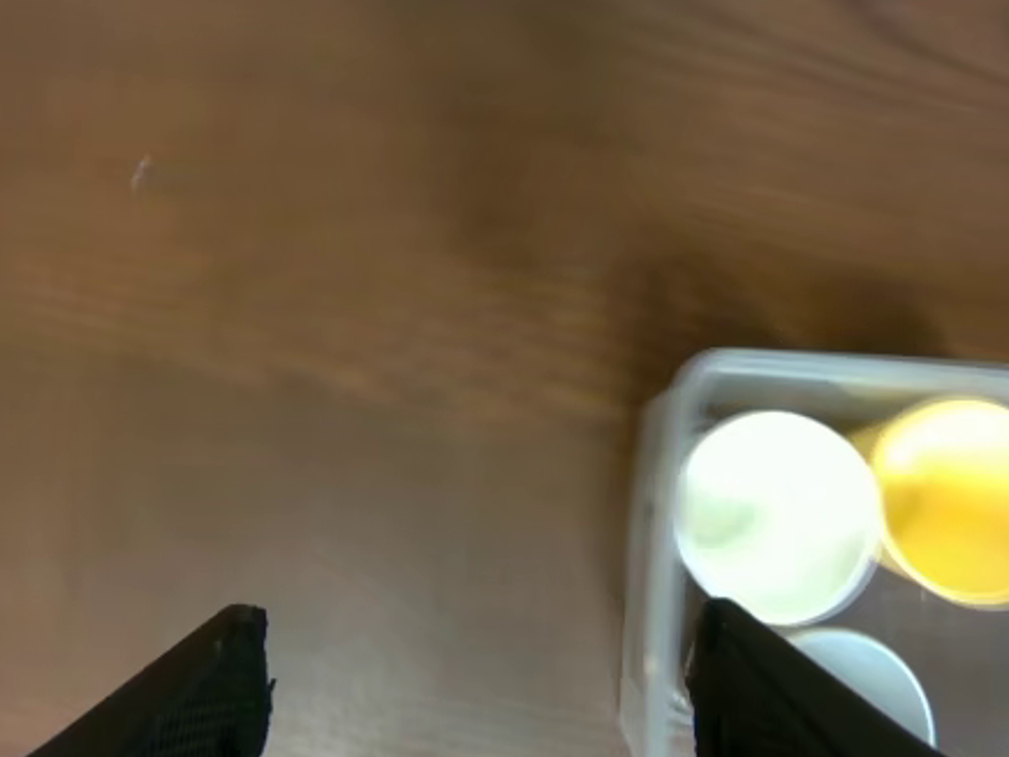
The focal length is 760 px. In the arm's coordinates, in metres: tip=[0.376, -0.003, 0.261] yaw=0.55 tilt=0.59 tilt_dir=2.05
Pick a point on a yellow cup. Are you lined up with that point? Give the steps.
Yellow cup: pixel (984, 519)
Spot straight below the gripper: (436, 517)
Gap right in the picture ≈ 0.213 m
Gap up in the picture ≈ 0.004 m
Picture right, in the arm's axes = (cos(yaw), sin(yaw)) = (cos(0.55), sin(0.55)) = (0.853, 0.523)
Picture up, in the arm's axes = (-sin(yaw), cos(yaw)) = (-0.523, 0.853)
Move = gap right · picture right + gap up · picture up = 0.213 · (0.853, 0.523) + 0.004 · (-0.523, 0.853) = (0.180, 0.115) m
Target = tip + move = (0.376, -0.003) + (0.180, 0.115) = (0.556, 0.112) m
Distance to move = √(0.180² + 0.115²) = 0.214 m
Lined up (within 0.02 m)? 0.214 ≥ 0.02, so no
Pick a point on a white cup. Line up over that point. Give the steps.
White cup: pixel (778, 524)
Spot straight below the gripper: (436, 517)
Gap right in the picture ≈ 0.129 m
Gap up in the picture ≈ 0.003 m
Picture right, in the arm's axes = (cos(yaw), sin(yaw)) = (cos(0.55), sin(0.55)) = (0.853, 0.523)
Picture up, in the arm's axes = (-sin(yaw), cos(yaw)) = (-0.523, 0.853)
Move = gap right · picture right + gap up · picture up = 0.129 · (0.853, 0.523) + 0.003 · (-0.523, 0.853) = (0.108, 0.070) m
Target = tip + move = (0.376, -0.003) + (0.108, 0.070) = (0.484, 0.067) m
Distance to move = √(0.108² + 0.070²) = 0.129 m
Lined up before the move (within 0.02 m)? 0.129 ≥ 0.02, so no
